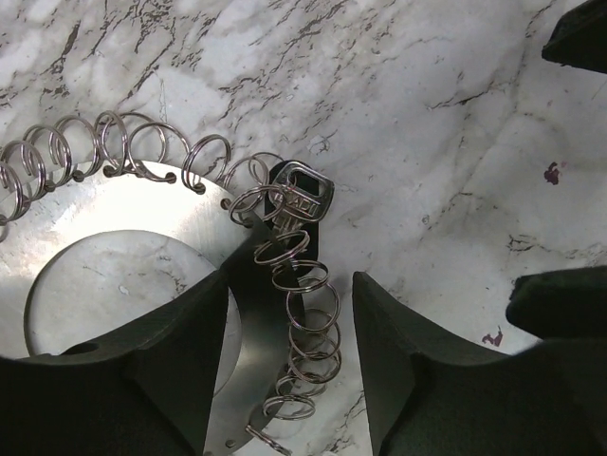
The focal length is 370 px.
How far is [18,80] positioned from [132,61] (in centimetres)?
4.2

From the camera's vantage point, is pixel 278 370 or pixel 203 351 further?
pixel 278 370

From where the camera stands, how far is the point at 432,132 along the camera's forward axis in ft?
0.504

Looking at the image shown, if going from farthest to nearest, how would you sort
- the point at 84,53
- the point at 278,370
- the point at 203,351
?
the point at 278,370, the point at 84,53, the point at 203,351

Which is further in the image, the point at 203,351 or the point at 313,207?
the point at 313,207

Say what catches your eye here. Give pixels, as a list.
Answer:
- keyring (123, 199)

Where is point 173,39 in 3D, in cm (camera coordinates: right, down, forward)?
(-5.0, -7.2, 13.8)

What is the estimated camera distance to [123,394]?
6.4 cm

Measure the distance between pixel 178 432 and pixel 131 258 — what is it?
0.266 feet

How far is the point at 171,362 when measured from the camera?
86 millimetres

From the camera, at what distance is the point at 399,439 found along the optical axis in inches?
3.00

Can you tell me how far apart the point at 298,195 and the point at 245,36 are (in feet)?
0.208

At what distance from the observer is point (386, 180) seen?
0.155 meters

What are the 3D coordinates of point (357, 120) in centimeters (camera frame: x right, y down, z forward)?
(2.0, -4.5, 15.0)

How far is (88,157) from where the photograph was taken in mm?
142

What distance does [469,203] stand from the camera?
16.0 cm

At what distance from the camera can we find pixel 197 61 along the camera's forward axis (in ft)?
0.460

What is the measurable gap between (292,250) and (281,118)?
0.052 meters
